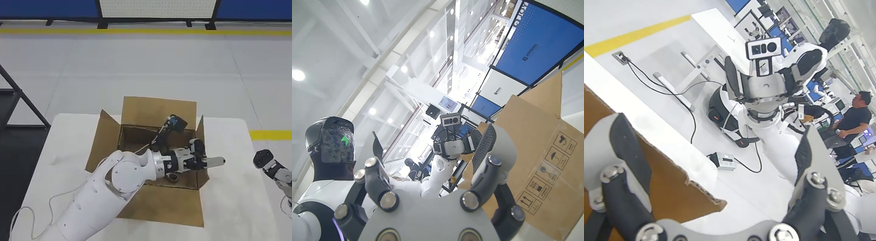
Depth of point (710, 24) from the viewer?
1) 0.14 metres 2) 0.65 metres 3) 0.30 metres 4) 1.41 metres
4) 1.41 metres
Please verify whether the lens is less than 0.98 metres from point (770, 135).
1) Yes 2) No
1) Yes
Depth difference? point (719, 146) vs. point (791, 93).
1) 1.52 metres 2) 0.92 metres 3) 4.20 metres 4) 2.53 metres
1) 1.52 metres
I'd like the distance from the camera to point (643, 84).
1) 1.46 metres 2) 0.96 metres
1) 1.46 metres
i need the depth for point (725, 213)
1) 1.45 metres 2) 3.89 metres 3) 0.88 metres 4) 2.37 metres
1) 1.45 metres
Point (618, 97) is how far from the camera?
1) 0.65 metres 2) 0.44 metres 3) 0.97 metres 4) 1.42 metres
2) 0.44 metres
